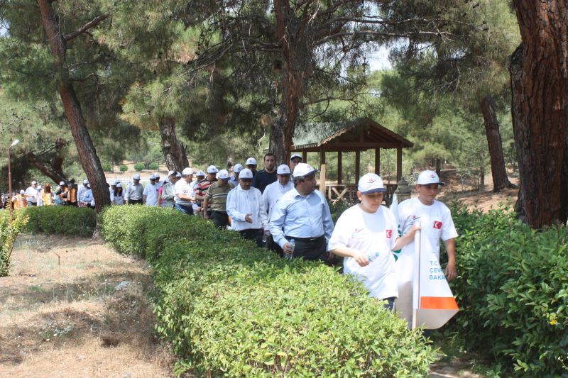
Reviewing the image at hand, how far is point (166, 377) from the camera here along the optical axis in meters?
4.81

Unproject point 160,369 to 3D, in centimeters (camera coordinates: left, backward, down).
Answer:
(107, -504, 156)

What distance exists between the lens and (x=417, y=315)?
4.66 m

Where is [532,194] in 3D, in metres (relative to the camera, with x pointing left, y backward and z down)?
(-2.86, -6.70, 0.07)

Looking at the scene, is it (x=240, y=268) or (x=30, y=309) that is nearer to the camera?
(x=240, y=268)

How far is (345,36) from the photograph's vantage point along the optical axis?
38.0 ft

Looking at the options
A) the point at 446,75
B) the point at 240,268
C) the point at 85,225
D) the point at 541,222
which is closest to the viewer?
the point at 240,268

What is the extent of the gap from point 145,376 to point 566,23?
509 cm

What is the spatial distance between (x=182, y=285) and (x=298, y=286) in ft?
3.78

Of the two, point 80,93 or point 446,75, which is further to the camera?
point 80,93

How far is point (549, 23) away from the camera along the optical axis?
568 cm

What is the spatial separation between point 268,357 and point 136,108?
10.7 metres

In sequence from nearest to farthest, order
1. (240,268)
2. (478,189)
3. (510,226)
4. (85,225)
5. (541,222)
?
(240,268)
(510,226)
(541,222)
(85,225)
(478,189)

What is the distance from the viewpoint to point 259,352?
308 cm

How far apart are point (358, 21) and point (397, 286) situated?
6907 mm

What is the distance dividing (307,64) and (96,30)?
7.14 m

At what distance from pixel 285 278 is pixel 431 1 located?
312 inches

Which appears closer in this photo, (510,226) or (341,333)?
(341,333)

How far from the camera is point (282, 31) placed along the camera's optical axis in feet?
34.7

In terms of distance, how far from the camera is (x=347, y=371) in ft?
9.76

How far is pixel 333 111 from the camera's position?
14.3 metres

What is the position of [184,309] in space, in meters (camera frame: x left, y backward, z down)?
(0.74, -4.36, 0.90)

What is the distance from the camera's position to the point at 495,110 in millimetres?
19844
